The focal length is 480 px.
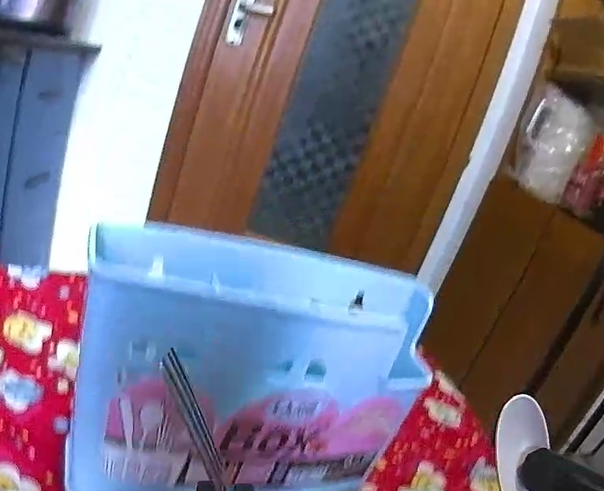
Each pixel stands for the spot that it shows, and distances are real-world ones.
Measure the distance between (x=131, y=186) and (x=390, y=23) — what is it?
3.007 feet

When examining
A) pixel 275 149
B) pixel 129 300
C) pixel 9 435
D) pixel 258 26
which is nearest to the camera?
pixel 129 300

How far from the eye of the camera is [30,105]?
38.12 inches

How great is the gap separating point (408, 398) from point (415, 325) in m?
0.048

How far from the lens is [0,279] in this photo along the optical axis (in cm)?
36.5

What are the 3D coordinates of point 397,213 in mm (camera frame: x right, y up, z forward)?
(300, 108, 1505)

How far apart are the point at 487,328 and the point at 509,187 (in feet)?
1.308

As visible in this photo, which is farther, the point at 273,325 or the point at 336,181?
the point at 336,181

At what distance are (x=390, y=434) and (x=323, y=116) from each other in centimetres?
123.3

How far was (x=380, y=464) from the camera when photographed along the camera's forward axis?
33.7cm

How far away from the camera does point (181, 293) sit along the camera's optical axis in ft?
0.600

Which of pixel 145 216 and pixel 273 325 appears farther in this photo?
pixel 145 216

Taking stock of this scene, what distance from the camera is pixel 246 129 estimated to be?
1.383 metres

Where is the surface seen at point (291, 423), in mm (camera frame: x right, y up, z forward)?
(-4, -86, 224)

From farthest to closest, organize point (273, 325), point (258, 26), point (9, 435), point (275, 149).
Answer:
point (275, 149) → point (258, 26) → point (9, 435) → point (273, 325)

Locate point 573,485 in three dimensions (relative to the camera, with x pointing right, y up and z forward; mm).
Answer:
(111, -84, 152)

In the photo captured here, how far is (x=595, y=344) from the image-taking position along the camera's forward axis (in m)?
0.779

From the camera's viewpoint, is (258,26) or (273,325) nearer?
(273,325)

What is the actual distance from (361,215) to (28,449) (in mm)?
1330

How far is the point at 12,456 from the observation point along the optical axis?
21.9cm

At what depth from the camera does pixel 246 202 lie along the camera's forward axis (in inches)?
57.31

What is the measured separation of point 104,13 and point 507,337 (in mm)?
1367

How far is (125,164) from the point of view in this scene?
4.525 ft
